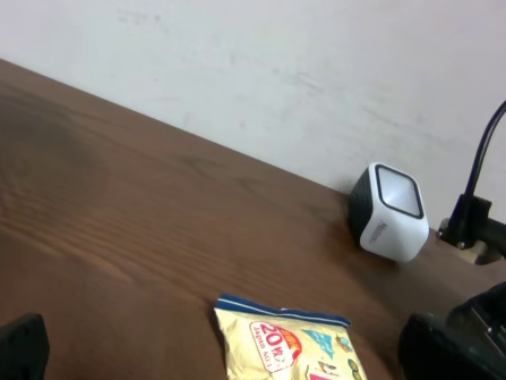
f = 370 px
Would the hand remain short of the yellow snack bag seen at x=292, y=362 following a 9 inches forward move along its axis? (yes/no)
no
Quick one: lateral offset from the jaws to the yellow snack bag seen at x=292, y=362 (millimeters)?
right 53 millimeters
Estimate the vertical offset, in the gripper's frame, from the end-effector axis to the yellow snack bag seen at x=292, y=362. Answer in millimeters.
down 142 millimeters
